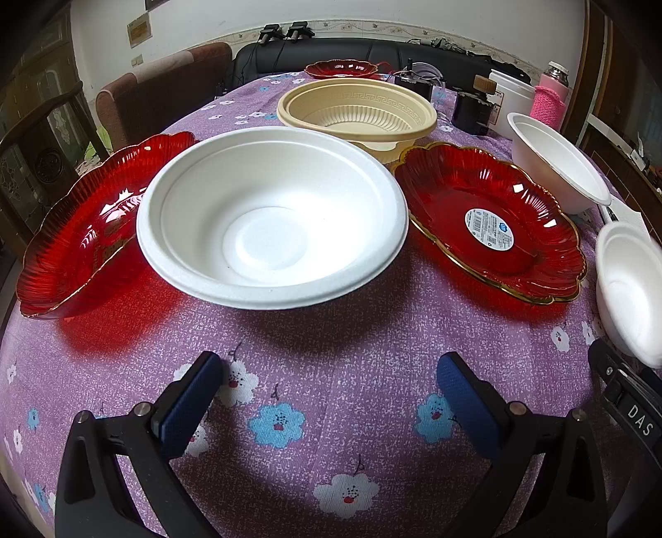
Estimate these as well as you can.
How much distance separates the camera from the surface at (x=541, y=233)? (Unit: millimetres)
roughly 154mm
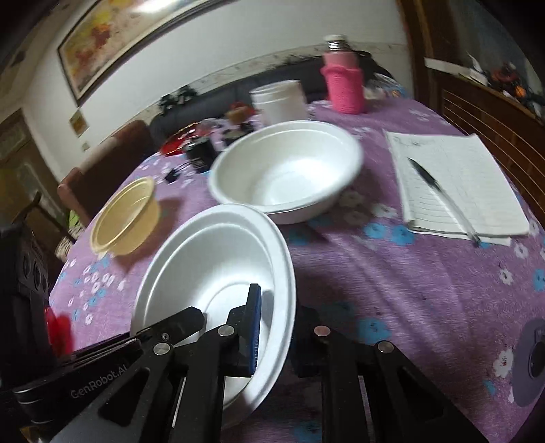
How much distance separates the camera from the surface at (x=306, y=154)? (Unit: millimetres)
roughly 237mm
